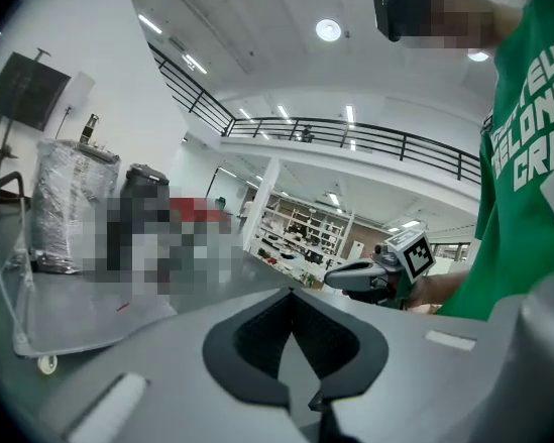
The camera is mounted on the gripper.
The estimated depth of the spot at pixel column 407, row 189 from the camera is 212cm.
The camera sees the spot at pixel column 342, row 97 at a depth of 391cm.
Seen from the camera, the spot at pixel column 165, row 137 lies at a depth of 214cm.
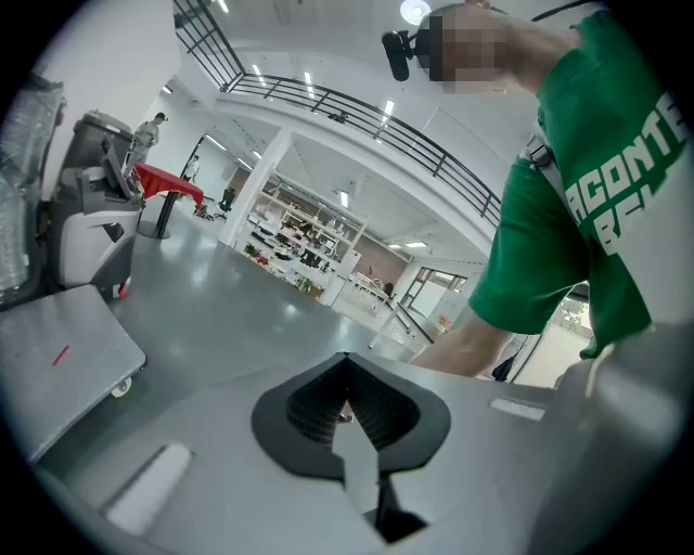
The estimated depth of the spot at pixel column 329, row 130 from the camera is 225cm.
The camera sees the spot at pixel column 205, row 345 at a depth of 85cm.
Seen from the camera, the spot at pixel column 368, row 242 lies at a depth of 734cm.
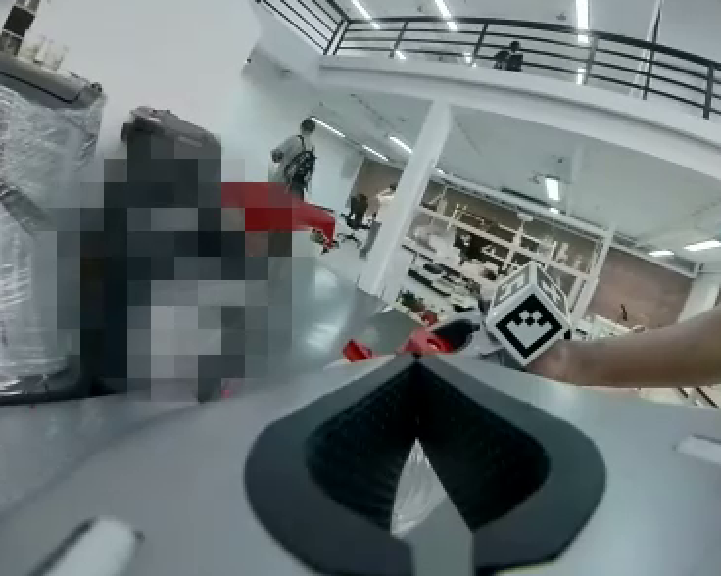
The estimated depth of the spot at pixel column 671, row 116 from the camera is 136cm.
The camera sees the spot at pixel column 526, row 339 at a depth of 28cm.
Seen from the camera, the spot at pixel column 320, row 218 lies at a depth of 245cm.
